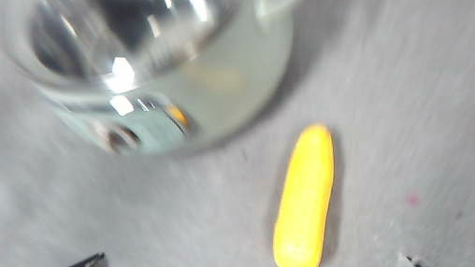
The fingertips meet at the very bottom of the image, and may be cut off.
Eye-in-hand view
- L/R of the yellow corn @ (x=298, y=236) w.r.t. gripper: right
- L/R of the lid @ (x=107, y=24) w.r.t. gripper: left
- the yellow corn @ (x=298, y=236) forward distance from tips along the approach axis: 19 centimetres
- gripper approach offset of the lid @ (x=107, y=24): 36 centimetres
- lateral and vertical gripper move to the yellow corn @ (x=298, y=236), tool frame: 3 centimetres to the right, 9 centimetres down
